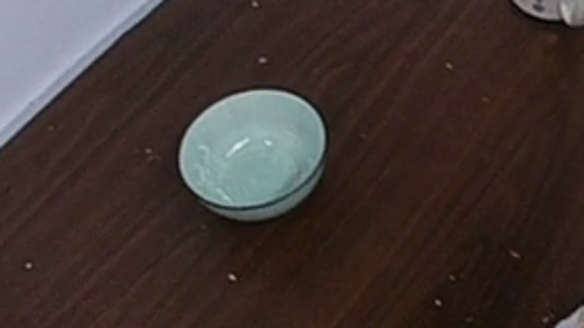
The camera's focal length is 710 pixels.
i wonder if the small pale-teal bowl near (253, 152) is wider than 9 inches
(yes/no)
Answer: no
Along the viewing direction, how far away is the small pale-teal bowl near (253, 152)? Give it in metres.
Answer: 0.54 metres
